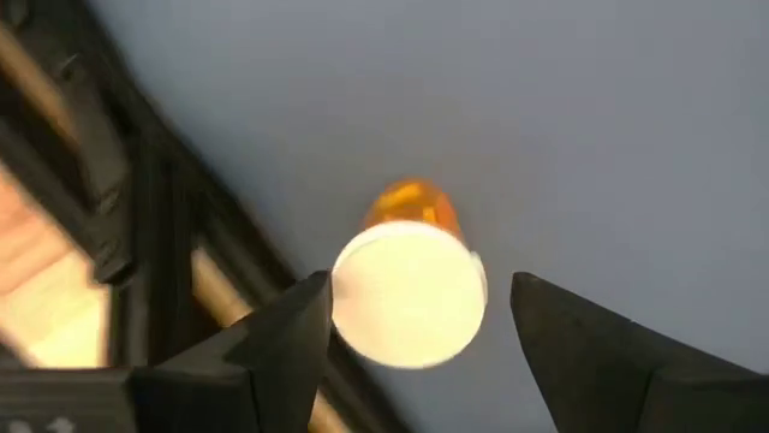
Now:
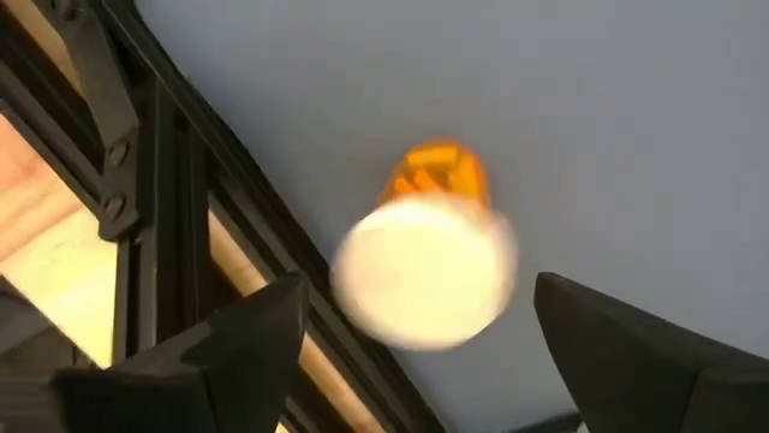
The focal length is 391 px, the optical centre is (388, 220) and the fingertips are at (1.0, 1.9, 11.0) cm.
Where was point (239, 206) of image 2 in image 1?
[225, 247]
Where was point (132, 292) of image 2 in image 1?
[119, 334]
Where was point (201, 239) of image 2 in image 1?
[184, 280]
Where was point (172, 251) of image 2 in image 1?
[159, 293]
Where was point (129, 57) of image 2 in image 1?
[121, 111]
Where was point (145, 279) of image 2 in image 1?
[134, 319]
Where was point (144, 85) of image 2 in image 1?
[135, 136]
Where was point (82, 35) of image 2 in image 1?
[77, 94]
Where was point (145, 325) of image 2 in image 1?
[135, 361]
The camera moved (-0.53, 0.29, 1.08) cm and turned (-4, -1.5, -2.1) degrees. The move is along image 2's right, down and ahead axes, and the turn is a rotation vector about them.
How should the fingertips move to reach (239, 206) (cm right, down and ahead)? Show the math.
Match in image 1: (225, 247)
Lens distortion: small
With the camera's turn undone = (225, 247) rotated by (4, 1.5, 2.1) degrees = (237, 214)
Parallax in y = 214 - 206 = 8 px, too small to triangulate
Depth by eye ≈ 17.5 cm
Right of the camera = (x - centre x) × depth / focal length = (239 - 388) × 17.5 / 391 = -6.7 cm
Down from the camera = (y - centre y) × depth / focal length = (206 - 220) × 17.5 / 391 = -0.6 cm
Offset = (right, down, depth) - fingertips = (-6.7, -0.6, 17.5) - (1.0, 1.9, 11.0) = (-7.7, -2.5, 6.5) cm
Between the fingers? no
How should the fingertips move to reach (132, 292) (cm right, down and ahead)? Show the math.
Match in image 1: (119, 334)
Lens distortion: small
With the camera's turn undone = (119, 334) rotated by (4, 1.5, 2.1) degrees = (135, 294)
Parallax in x = 135 - 132 = 3 px, too small to triangulate
Depth by eye ≈ 12.3 cm
Right of the camera = (x - centre x) × depth / focal length = (132 - 388) × 12.3 / 391 = -8.1 cm
Down from the camera = (y - centre y) × depth / focal length = (292 - 220) × 12.3 / 391 = 2.3 cm
Offset = (right, down, depth) - fingertips = (-8.1, 2.3, 12.3) - (1.0, 1.9, 11.0) = (-9.1, 0.4, 1.3) cm
Between the fingers? no
